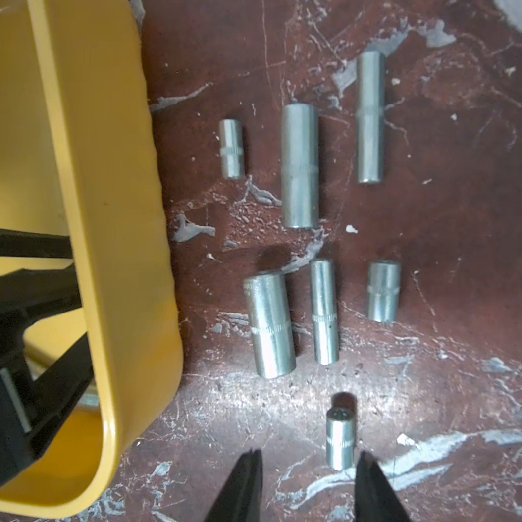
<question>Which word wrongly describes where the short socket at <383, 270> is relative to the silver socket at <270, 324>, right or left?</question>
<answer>Left</answer>
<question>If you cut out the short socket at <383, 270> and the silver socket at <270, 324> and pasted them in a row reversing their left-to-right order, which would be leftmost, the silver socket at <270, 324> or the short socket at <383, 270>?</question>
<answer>The short socket</answer>
